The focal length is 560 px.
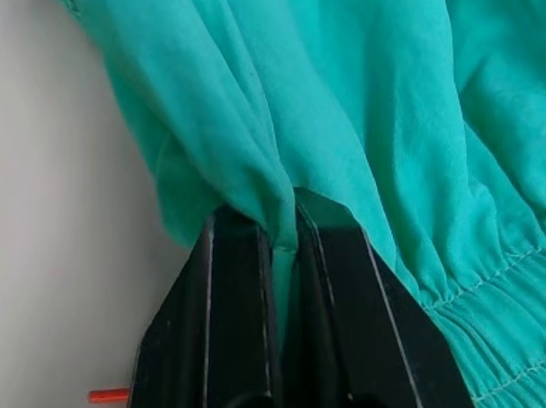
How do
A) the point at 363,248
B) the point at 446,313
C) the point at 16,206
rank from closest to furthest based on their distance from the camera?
1. the point at 363,248
2. the point at 446,313
3. the point at 16,206

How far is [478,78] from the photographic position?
127 mm

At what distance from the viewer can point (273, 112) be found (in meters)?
0.096

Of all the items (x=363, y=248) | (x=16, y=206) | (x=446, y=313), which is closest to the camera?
(x=363, y=248)

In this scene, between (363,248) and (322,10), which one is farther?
(322,10)

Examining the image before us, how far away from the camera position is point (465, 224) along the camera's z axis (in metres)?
0.110

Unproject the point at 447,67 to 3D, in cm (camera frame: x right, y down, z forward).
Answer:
(3.6, -2.8, 11.5)

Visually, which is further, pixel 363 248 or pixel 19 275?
pixel 19 275

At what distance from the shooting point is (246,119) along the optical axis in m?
0.084

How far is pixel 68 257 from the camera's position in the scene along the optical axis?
0.468 feet

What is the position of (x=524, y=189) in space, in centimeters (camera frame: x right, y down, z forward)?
(5.1, -0.3, 11.7)

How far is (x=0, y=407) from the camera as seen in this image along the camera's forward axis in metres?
0.127

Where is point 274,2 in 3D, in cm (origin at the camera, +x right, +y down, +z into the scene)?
(0.0, -4.0, 10.7)

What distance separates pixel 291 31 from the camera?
10.7 cm

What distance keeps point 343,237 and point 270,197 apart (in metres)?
0.012

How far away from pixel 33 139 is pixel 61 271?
40 millimetres

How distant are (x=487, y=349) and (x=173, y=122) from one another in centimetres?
6.6

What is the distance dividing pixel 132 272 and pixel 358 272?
8.4 cm

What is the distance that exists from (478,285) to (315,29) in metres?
0.063

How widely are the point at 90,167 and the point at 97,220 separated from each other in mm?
16

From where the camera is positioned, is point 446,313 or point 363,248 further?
point 446,313

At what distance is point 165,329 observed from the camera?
65mm

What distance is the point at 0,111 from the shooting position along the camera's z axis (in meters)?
0.152
